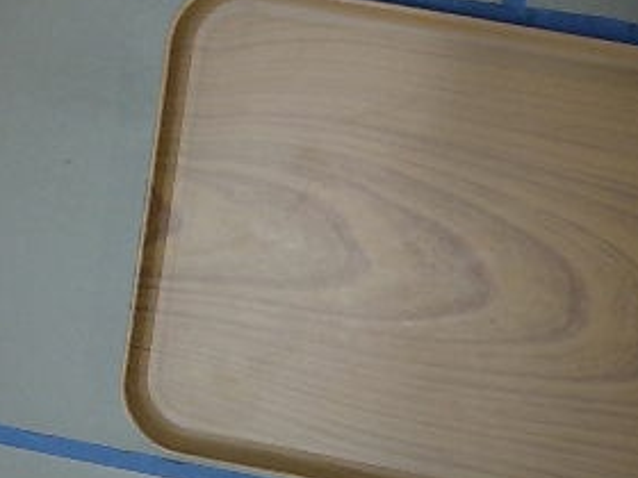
Find the distance between point (194, 249) and the camera. Measure in millimetres. Roughly is fine.
=> That's 485mm.
Give an estimate of the distance between point (418, 353) and point (194, 249). Measure in millimetres. Roughly is fine.
=> 113mm or so.
Estimate the distance from the camera to point (304, 224). Measure in millimetres. Roughly is fine.
=> Roughly 476mm.
